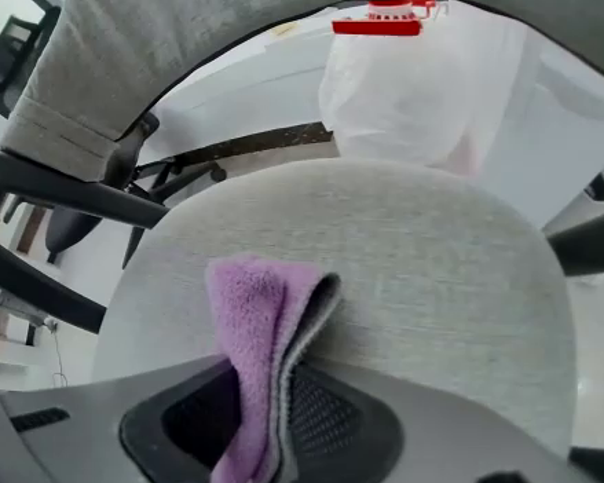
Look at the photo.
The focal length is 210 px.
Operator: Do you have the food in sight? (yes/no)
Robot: no
Operator: Give me the range from the camera to pixel (112, 123). Measure in cm. Round it.
Robot: It's about 15 cm away.
Operator: Camera distance of the cloth at (255, 321) in cm? Round it.
Robot: 9 cm.
